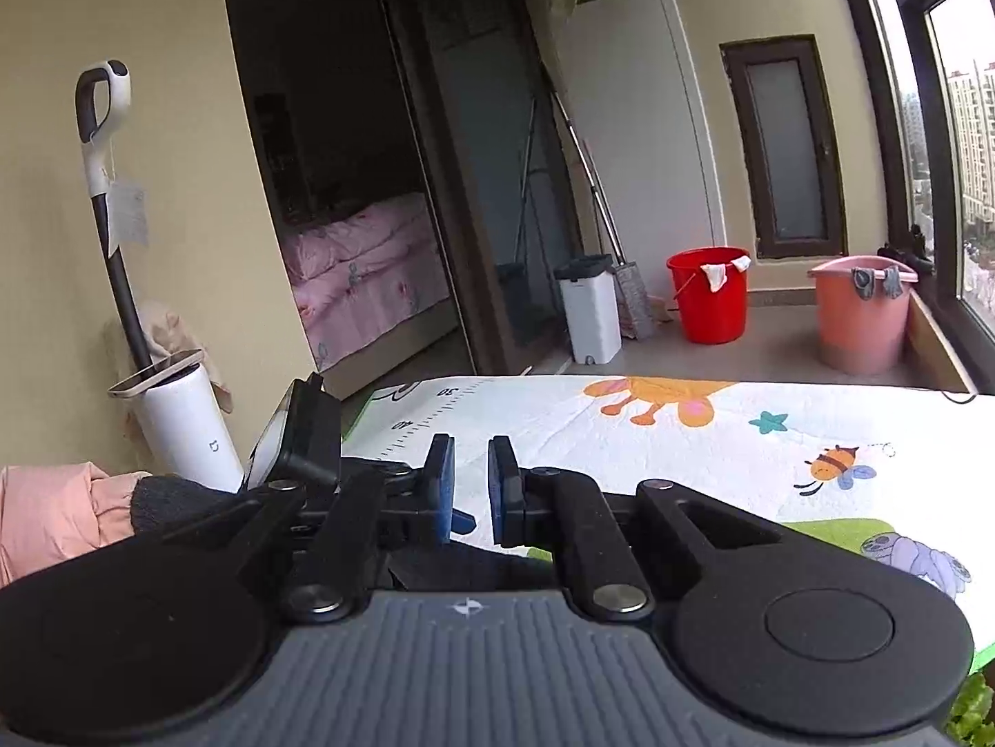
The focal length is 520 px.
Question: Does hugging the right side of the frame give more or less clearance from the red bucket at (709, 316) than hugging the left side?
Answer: less

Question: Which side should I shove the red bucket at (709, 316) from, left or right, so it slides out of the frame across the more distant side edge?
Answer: right

